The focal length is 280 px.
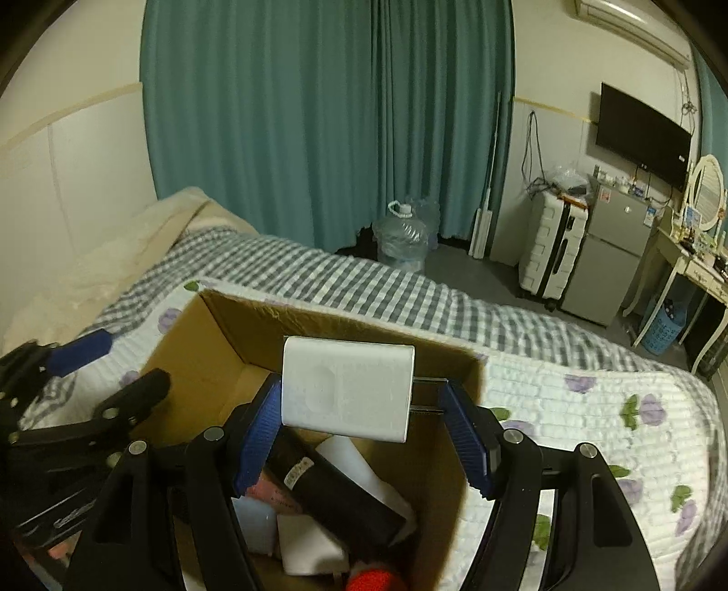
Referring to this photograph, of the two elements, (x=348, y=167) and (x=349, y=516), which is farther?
(x=348, y=167)

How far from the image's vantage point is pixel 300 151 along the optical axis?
1.222m

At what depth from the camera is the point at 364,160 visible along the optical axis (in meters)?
1.753

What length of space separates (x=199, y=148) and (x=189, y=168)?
0.291 feet

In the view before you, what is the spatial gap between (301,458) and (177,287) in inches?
13.19

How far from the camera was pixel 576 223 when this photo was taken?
3.569 ft

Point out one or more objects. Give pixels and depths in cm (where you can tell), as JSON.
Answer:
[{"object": "small grey fridge", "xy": [605, 259]}, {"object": "white plug adapter", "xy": [348, 391], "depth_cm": 10.1}, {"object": "water jug", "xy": [403, 237]}, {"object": "white suitcase", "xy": [553, 246], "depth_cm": 122.1}, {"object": "small label", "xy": [298, 473], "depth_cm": 17.1}, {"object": "bed stand teal curtains", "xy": [319, 114], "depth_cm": 121.7}]

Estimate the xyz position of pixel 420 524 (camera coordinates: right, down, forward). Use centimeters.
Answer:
(4.0, 15.5, 15.1)

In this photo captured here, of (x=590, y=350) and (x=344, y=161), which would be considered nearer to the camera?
(x=590, y=350)

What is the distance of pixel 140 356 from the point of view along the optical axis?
0.266 m

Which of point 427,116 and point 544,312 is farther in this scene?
point 427,116

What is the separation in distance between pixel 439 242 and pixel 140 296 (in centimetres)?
200.7

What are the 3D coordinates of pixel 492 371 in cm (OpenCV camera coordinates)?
(13.5, 6.9, 26.7)

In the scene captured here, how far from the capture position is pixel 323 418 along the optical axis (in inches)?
3.95

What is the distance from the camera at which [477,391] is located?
150 millimetres

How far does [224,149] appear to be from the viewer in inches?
35.93

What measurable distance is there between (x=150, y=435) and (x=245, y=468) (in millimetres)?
169

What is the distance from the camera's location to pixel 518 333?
0.302 meters
